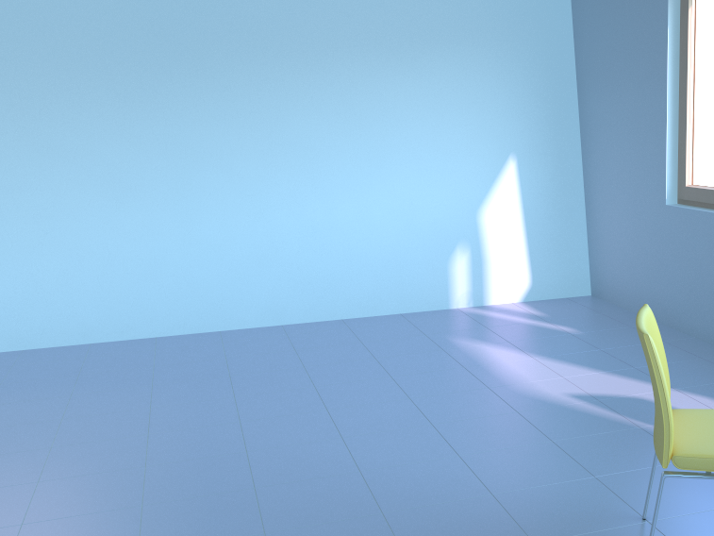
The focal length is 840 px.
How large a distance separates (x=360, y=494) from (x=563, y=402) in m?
1.20

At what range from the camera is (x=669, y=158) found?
15.3ft

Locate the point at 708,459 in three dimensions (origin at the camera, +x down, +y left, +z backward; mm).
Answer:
(503, -926, -2148)

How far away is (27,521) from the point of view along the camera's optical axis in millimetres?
2902

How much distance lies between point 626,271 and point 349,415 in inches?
94.0

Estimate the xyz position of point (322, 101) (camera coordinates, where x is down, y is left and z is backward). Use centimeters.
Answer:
(-105, 22, -530)

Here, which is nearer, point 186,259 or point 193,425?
point 193,425

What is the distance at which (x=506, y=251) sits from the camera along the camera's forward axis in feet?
18.3

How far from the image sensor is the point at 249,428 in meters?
3.62

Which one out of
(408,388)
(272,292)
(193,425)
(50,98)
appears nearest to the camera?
(193,425)

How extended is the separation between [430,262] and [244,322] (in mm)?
1261

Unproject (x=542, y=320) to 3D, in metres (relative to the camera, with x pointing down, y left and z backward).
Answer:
(0.32, -1.15, -5.12)

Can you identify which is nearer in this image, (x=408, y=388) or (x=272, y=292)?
(x=408, y=388)

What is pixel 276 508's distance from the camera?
2.86 m

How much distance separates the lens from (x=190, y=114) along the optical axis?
5.15 metres

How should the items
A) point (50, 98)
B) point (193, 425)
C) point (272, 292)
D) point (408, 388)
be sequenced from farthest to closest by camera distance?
point (272, 292) > point (50, 98) > point (408, 388) > point (193, 425)

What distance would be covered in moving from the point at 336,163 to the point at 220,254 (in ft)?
3.03

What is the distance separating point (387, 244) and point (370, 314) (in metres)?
0.47

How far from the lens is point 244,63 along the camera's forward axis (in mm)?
5202

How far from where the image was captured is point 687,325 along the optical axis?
4.60m

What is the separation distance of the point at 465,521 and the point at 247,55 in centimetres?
346

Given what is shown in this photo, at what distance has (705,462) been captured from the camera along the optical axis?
2.15 metres
